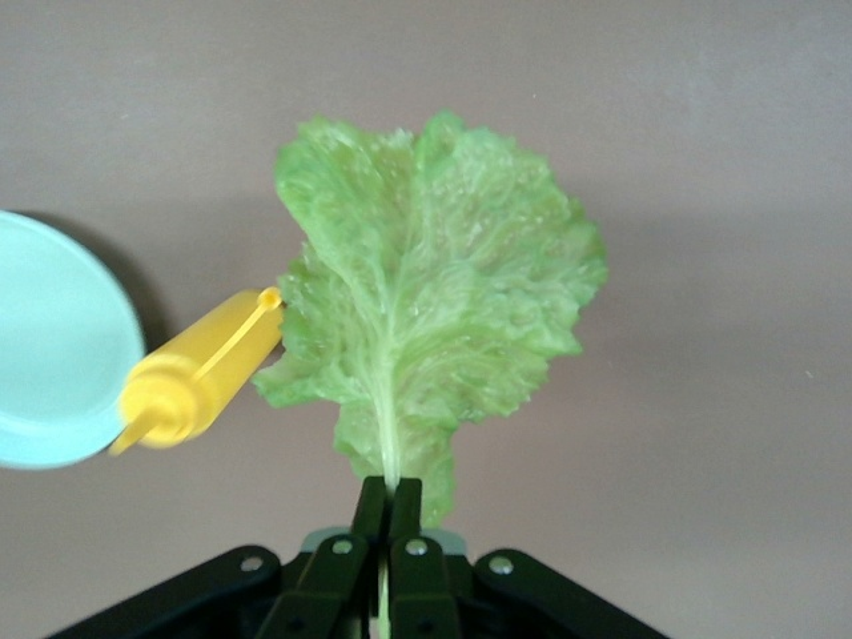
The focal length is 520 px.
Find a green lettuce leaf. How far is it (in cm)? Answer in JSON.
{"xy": [445, 273], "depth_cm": 18.1}
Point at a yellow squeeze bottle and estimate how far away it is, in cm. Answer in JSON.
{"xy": [179, 389], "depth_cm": 24.5}
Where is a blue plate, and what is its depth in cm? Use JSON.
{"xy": [72, 342], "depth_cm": 38.9}
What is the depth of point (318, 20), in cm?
32.8
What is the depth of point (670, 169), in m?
0.358
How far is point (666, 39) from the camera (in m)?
0.333
